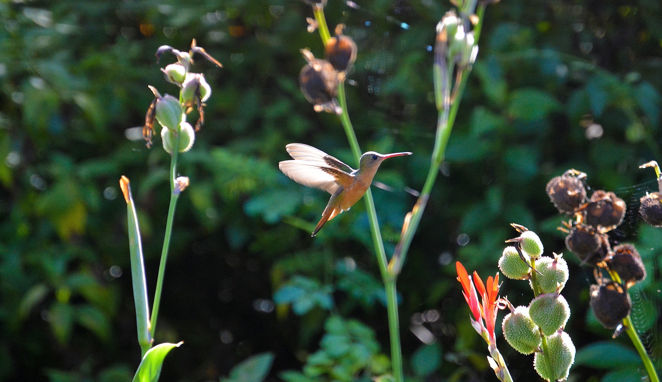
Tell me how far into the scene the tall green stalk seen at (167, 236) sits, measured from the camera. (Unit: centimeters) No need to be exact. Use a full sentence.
The camera is separated from the tall green stalk seen at (167, 236) by 50cm.

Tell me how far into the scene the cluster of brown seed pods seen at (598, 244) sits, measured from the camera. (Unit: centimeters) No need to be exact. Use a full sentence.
The camera is separated from the cluster of brown seed pods seen at (598, 244) by 45cm.

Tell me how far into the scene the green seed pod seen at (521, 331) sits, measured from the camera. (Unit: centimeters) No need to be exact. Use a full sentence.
The camera is separated from the green seed pod seen at (521, 331) by 46cm.

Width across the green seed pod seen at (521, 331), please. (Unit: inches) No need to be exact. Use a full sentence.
Width-wise, the green seed pod seen at (521, 331) comes in at 1in.

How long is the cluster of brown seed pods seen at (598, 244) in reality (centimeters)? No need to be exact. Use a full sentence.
End to end, the cluster of brown seed pods seen at (598, 244) spans about 10cm.

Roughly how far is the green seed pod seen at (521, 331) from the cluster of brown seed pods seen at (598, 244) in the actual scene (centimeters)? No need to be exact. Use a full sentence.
Between the green seed pod seen at (521, 331) and the cluster of brown seed pods seen at (598, 244), the distance is 7cm.

